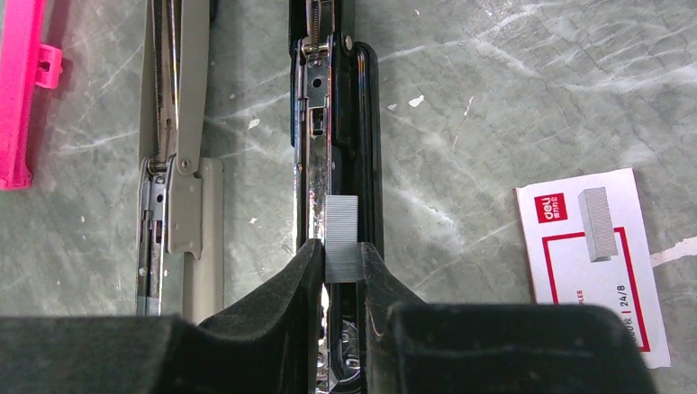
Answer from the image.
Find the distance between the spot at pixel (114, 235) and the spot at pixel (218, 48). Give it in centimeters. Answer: Approximately 12.4 cm.
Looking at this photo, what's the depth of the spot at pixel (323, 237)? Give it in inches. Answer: Around 6.1 in.
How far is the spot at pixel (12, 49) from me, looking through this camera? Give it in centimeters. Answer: 23.9 cm from the camera.
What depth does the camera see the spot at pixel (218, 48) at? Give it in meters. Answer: 0.208 m or so.
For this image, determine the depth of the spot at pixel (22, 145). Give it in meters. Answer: Maybe 0.245 m.
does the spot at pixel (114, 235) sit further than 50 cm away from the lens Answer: No.
